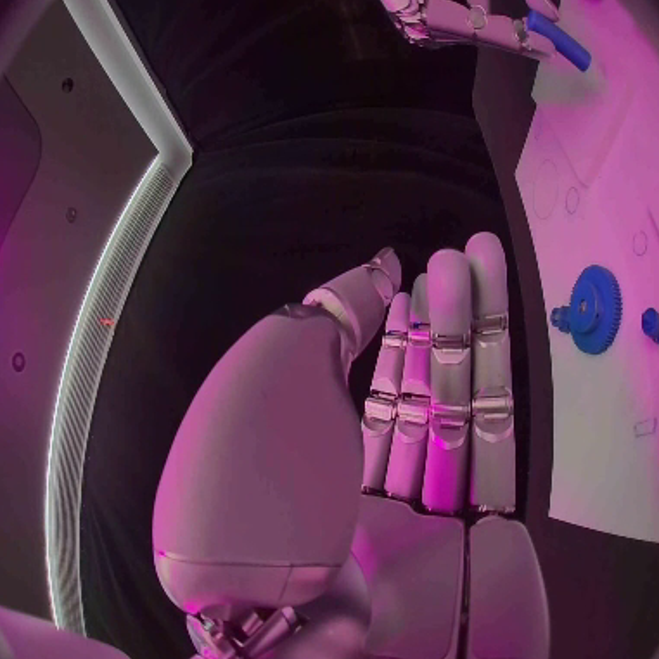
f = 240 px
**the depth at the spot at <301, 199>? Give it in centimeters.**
Estimated at 84.6 cm.

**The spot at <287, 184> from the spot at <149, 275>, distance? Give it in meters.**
0.832 m

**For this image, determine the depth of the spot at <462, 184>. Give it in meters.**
I'd estimate 0.680 m.

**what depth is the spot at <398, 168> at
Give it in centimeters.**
Roughly 77.0 cm from the viewpoint.

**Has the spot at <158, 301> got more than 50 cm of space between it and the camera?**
yep

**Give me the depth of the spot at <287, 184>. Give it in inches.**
Somewhere near 35.7 in.

